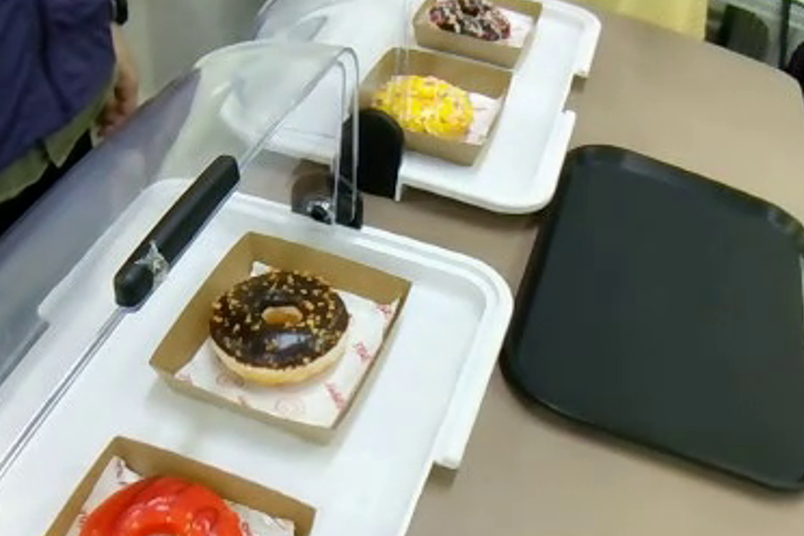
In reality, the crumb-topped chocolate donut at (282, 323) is 90 millimeters wide.
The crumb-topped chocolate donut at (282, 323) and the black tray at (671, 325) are 306 millimeters apart.
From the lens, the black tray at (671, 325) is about 573 millimeters away.
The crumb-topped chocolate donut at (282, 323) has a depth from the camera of 517 millimeters.
